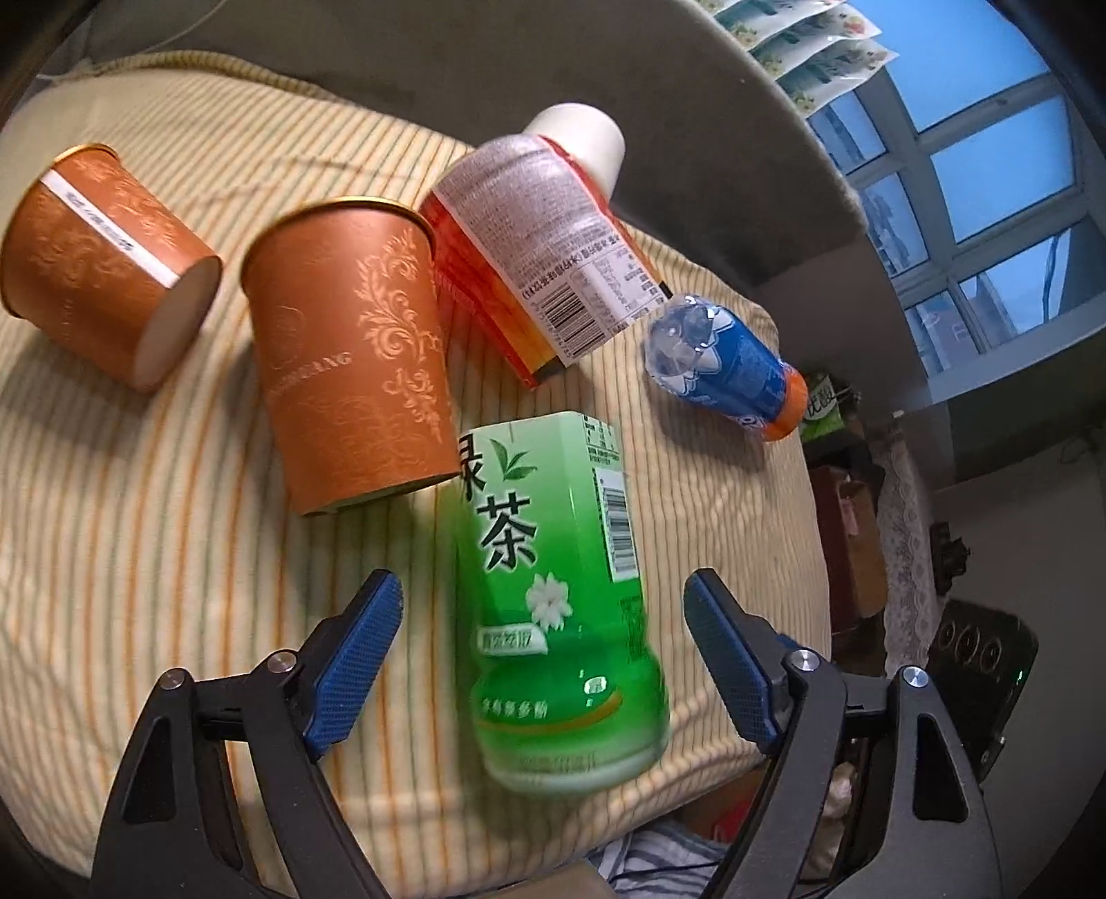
Input: Tell me how wide the green tea bottle is. If it isn't there, say "n/a".
Output: 5.1 cm.
Input: Where in the image do you see the blue bottle, and how far from the camera (in centimetres)? If it isn't there, say "n/a".
Output: (726,366), 22.5 cm
